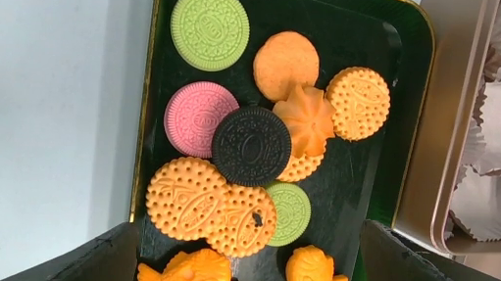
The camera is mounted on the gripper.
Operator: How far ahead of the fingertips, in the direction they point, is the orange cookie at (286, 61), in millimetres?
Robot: about 123 millimetres
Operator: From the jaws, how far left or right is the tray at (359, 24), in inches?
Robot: right by 2.9 inches
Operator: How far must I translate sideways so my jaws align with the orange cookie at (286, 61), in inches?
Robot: right by 0.9 inches
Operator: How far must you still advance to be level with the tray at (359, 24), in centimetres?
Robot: about 16.0 centimetres
